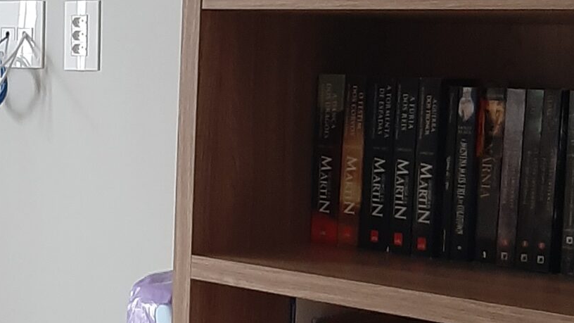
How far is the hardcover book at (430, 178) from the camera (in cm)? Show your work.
Opposite edges: (433, 77), (425, 255)
Actual size ≈ 23.5 cm
Apparent size = √((433 − 425)² + (255 − 77)²) = 178 px
Focal length ≈ 1350 px
Depth = focal length × actual size / apparent size = 1350 × 23.5 / 178 = 178.2 cm
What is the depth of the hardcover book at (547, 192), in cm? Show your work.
Opposite edges: (552, 89), (543, 273)
Actual size ≈ 22.8 cm
Apparent size = √((552 − 543)² + (273 − 89)²) = 184 px
Depth = focal length × actual size / apparent size = 1350 × 22.8 / 184 = 167.3 cm
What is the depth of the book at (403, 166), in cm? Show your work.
Opposite edges: (408, 79), (398, 253)
Actual size ≈ 23.3 cm
Apparent size = √((408 − 398)² + (253 − 79)²) = 174 px
Depth = focal length × actual size / apparent size = 1350 × 23.3 / 174 = 180.8 cm
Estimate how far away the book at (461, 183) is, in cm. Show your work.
Opposite edges: (469, 85), (457, 260)
Actual size ≈ 22.8 cm
Apparent size = √((469 − 457)² + (260 − 85)²) = 175 px
Depth = focal length × actual size / apparent size = 1350 × 22.8 / 175 = 175.9 cm
